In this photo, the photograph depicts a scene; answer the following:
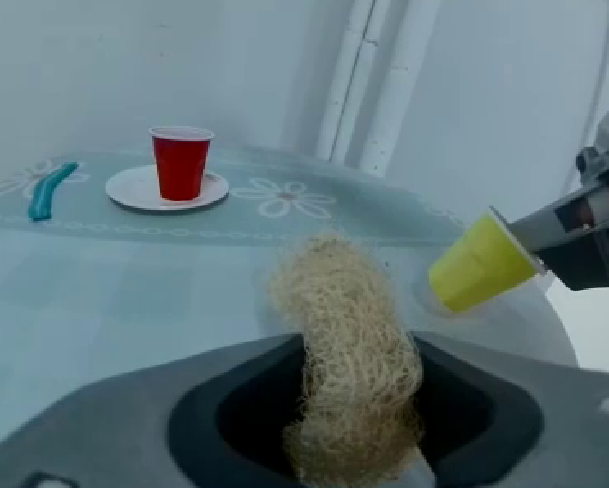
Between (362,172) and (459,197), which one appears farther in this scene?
(459,197)

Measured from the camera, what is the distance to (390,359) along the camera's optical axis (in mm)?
81

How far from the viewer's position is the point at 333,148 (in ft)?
2.444

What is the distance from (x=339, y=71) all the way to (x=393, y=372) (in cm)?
80.5

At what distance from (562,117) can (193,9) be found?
45.54 inches

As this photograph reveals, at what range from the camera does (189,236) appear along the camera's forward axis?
24.6 centimetres

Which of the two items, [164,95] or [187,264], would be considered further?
[164,95]

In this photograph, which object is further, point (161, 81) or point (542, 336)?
point (161, 81)

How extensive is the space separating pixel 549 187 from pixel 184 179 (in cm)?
94.4

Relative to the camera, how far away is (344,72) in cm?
63.4

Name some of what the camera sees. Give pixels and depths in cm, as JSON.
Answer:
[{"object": "yellow cup", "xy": [480, 264], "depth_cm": 15.7}, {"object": "scrubber", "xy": [346, 357], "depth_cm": 8.3}]

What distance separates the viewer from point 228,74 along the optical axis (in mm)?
702

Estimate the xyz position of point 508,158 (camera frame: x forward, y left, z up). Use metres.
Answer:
(0.592, -0.649, 0.269)

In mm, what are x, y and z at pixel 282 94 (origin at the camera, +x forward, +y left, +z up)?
(885, 106, 590)

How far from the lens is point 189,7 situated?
49.8 centimetres

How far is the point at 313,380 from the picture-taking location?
0.088 metres

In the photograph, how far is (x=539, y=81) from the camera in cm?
44.5
